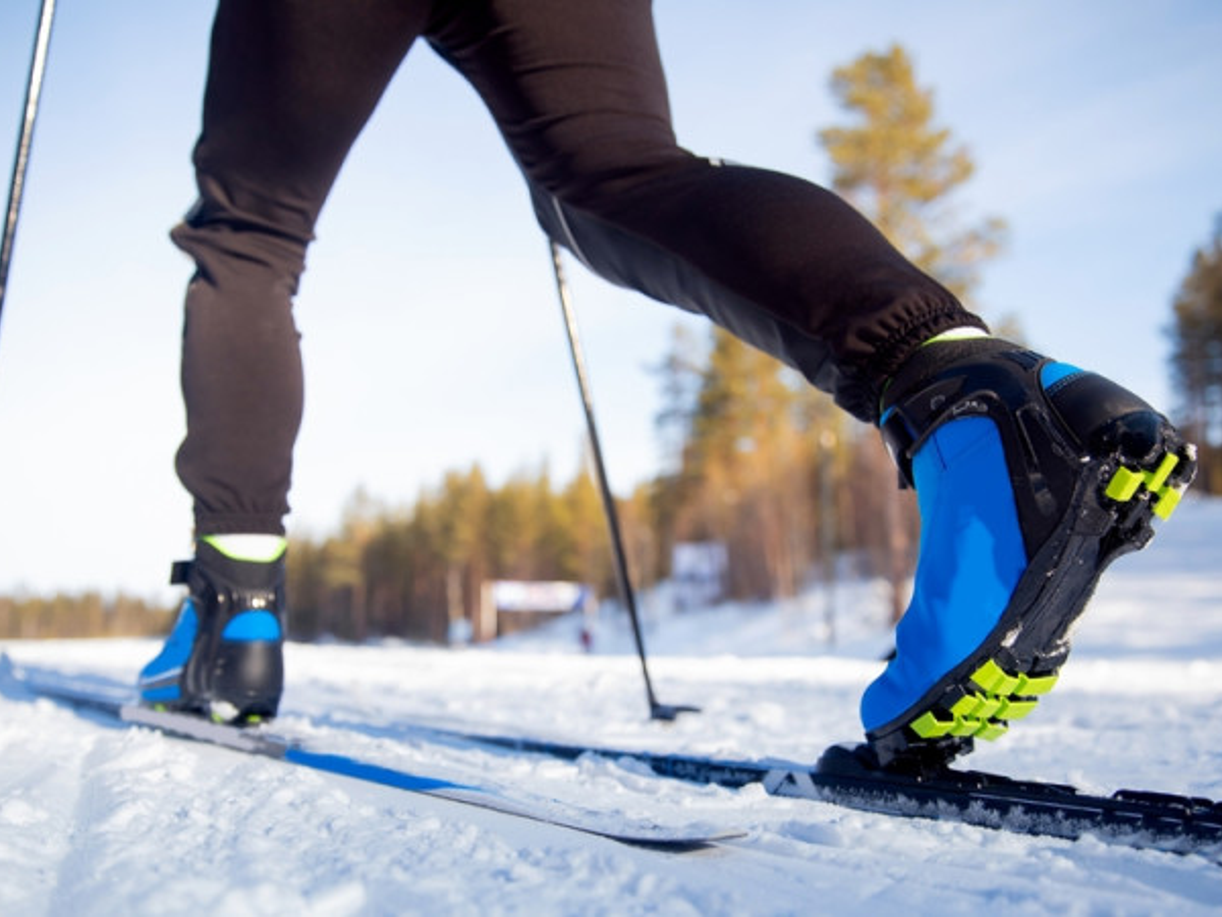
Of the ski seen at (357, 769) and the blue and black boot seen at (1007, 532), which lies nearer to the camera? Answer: The blue and black boot
